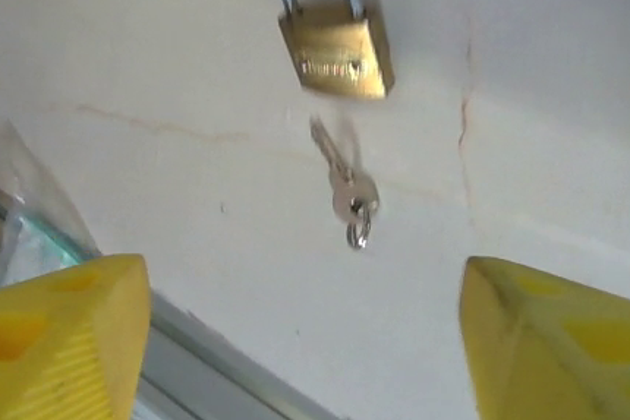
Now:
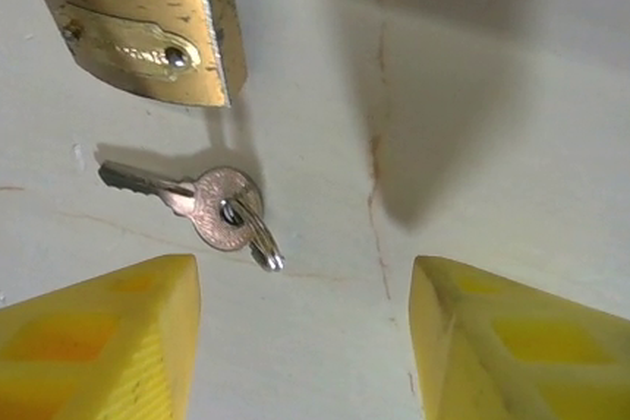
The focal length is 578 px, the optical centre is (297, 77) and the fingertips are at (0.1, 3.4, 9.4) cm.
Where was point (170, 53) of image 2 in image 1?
[352, 66]
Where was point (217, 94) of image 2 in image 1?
[378, 87]
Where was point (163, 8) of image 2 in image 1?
[349, 41]
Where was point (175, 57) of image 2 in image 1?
[355, 68]
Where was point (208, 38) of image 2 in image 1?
[373, 49]
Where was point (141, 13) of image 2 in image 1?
[337, 46]
